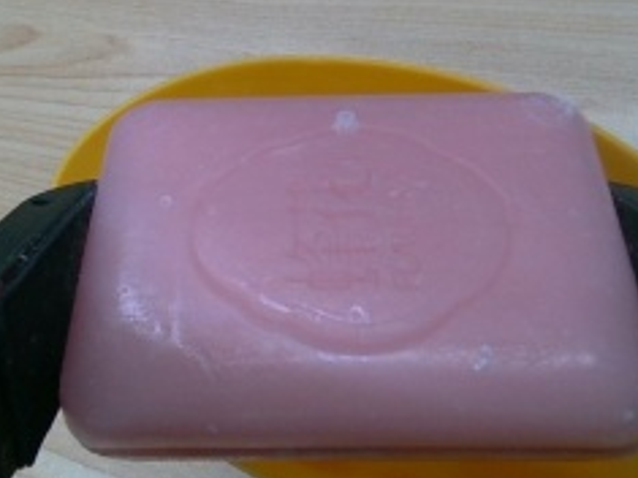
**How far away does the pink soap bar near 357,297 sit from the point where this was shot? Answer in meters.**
0.073 m.

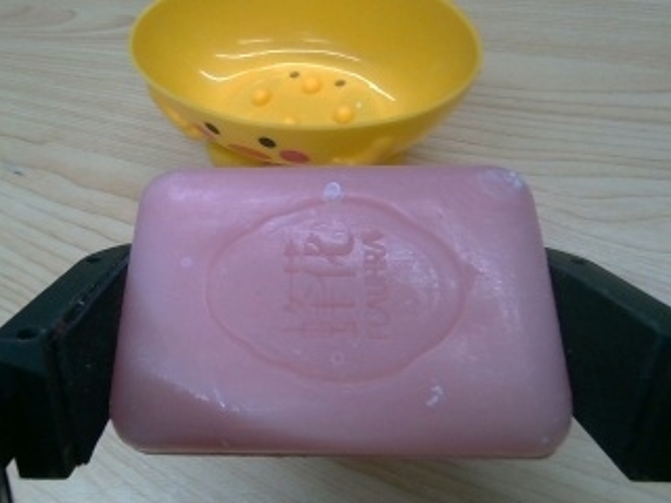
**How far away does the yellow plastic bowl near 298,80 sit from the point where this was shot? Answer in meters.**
0.184 m.

